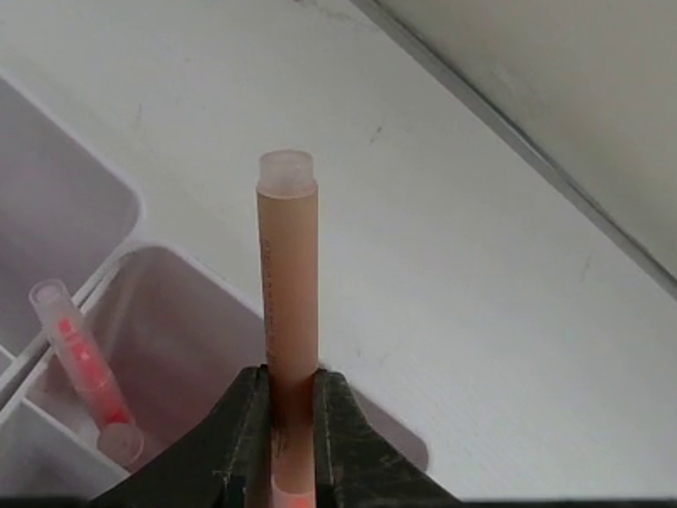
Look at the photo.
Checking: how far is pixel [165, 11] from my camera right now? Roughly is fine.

About 37 centimetres

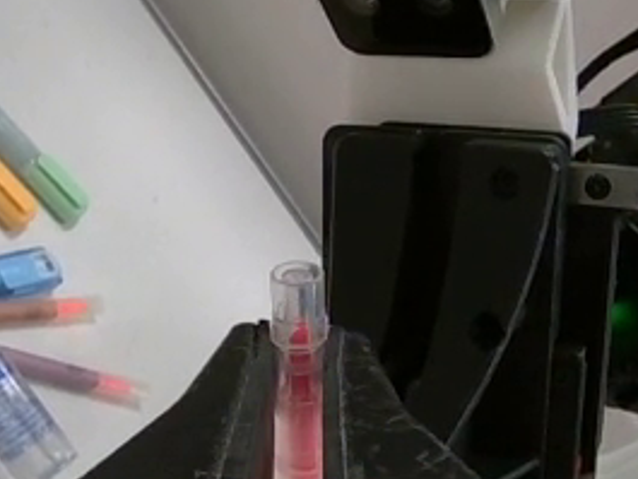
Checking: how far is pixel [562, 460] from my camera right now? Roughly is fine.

About 23 centimetres

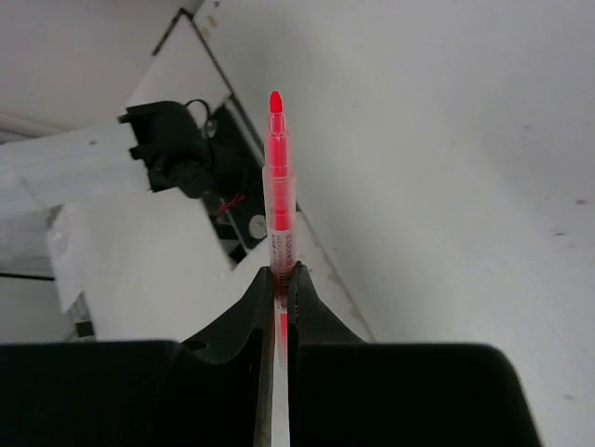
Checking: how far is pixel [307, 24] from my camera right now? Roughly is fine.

About 43 centimetres

